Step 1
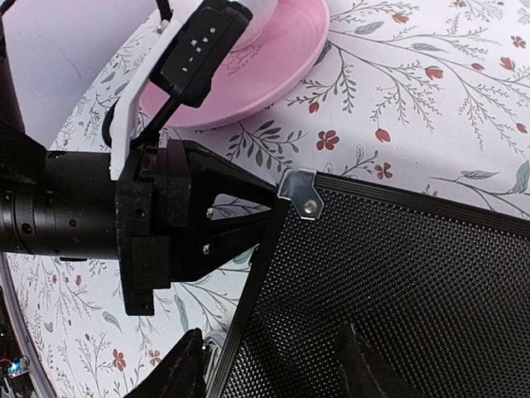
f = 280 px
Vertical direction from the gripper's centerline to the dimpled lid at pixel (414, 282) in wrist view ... up
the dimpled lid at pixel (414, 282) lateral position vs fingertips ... right 2.1in
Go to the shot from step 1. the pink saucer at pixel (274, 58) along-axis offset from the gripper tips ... 7.5in
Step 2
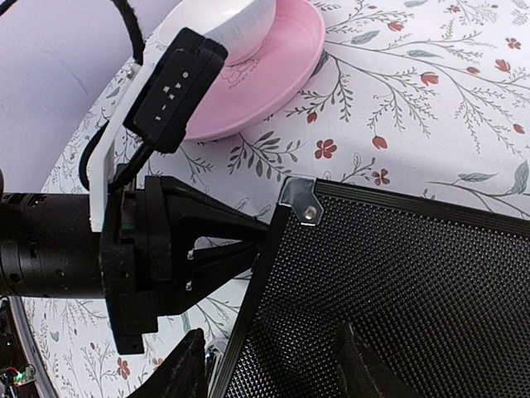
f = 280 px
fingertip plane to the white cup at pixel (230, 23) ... 6.6in
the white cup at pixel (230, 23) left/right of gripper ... left
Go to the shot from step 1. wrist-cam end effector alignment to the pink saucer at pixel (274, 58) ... right 0.3in and up 3.9in
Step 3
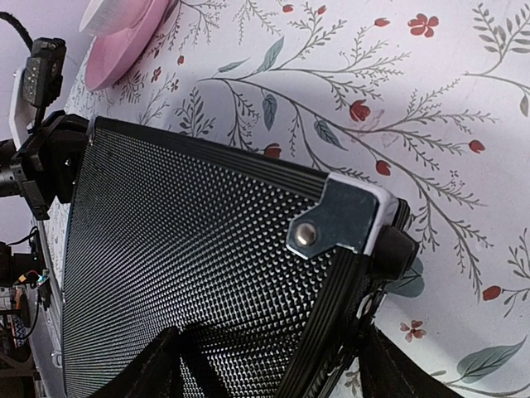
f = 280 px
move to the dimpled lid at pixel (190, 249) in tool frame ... left 1.0in, up 1.3in and forward 0.5in
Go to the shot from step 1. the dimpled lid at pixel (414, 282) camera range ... 3.6in
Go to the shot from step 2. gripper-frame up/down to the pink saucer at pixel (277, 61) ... up 3.8in
